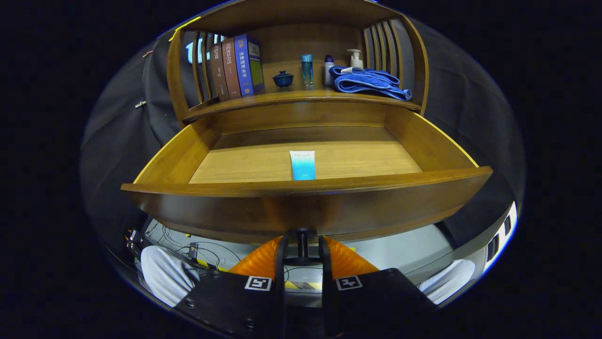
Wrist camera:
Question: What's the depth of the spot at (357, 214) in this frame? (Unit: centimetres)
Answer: About 11.2 centimetres from the camera.

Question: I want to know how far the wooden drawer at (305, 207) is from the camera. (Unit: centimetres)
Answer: I'd say 10.3 centimetres.

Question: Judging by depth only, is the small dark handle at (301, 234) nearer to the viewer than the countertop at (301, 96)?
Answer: Yes.

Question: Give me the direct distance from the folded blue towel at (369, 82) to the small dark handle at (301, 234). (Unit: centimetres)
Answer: approx 33.5 centimetres

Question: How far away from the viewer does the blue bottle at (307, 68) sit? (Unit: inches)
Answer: Around 14.7 inches.

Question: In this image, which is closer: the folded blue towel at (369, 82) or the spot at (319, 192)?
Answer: That would be the spot at (319, 192).

